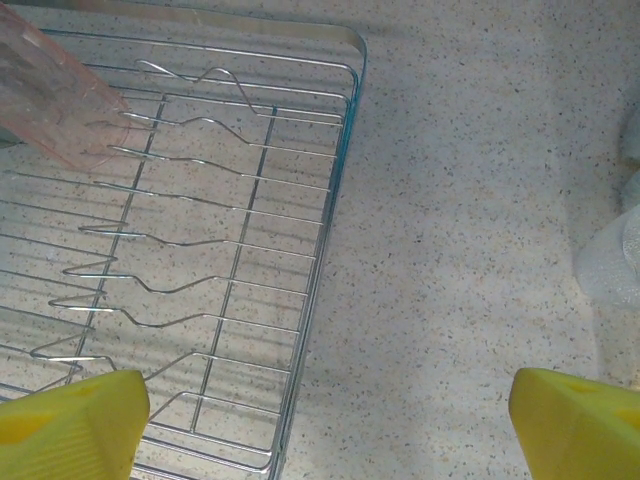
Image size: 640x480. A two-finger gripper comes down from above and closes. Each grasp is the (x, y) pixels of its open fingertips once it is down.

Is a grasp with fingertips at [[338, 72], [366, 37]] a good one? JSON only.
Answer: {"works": true}

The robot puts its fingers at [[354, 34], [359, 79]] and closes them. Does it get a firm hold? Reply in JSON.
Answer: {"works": false, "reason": "finger_hits_object"}

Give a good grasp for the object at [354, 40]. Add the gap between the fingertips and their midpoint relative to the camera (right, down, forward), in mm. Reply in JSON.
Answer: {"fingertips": [[335, 72], [368, 38]], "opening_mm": 49, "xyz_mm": [30, -182, 375]}

